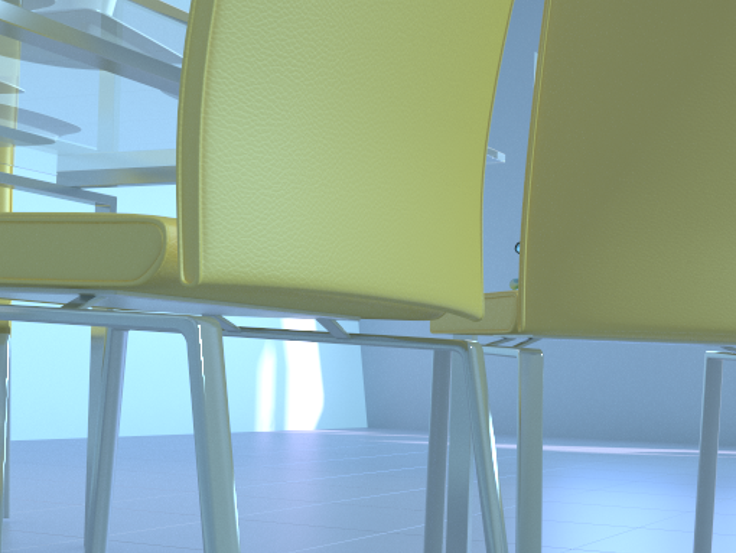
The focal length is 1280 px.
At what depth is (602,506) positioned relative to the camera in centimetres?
289

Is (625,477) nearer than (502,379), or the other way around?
(625,477)

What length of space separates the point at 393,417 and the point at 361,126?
6103 mm

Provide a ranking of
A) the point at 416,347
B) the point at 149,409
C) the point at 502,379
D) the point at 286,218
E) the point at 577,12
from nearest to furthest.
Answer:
the point at 286,218
the point at 416,347
the point at 577,12
the point at 149,409
the point at 502,379

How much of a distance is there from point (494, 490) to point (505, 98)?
5855mm

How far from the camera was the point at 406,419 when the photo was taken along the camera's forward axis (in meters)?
6.83

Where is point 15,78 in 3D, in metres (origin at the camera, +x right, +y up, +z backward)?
(-0.36, 0.20, -1.37)

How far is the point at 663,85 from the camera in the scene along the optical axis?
1.21 metres

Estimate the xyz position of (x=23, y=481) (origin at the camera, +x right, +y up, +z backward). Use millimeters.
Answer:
(-834, -499, -3142)

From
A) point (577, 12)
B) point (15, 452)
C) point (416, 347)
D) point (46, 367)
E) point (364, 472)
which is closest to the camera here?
point (416, 347)

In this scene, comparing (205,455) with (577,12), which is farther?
(577,12)

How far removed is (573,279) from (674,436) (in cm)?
514

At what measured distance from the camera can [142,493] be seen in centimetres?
292

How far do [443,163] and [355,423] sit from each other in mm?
5975

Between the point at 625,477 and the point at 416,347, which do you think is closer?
the point at 416,347

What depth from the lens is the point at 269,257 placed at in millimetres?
752

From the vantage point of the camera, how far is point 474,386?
995 mm

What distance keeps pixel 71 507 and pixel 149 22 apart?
1.66 metres

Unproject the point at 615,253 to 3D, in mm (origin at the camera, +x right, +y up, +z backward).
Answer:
(236, 22, -1212)

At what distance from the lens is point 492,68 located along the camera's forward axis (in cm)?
100

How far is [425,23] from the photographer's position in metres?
0.88

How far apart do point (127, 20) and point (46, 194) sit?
88cm

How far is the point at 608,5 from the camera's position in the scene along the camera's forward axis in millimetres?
1193
